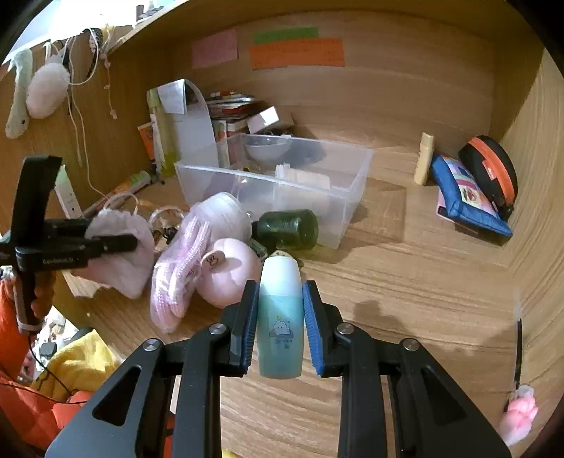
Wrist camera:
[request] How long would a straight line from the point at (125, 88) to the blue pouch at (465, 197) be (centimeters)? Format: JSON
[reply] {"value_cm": 70.6}
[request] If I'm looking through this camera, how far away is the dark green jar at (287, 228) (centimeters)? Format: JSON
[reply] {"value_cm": 20.8}
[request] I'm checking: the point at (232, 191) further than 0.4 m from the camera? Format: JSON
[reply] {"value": false}
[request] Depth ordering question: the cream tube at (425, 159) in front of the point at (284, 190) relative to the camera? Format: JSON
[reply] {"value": false}
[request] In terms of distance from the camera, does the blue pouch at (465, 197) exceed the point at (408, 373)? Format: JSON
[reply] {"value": true}
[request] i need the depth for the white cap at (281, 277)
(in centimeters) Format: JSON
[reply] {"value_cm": 11.8}
